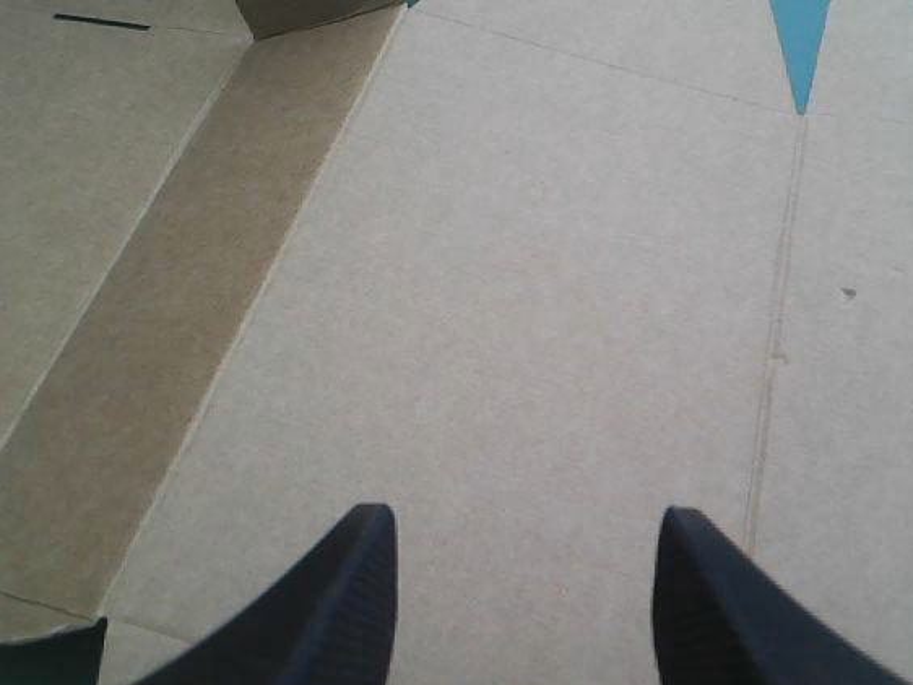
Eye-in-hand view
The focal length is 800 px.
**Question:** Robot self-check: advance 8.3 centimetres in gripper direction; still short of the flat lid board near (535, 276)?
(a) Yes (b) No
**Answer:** a

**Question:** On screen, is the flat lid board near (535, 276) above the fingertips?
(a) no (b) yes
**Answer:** b

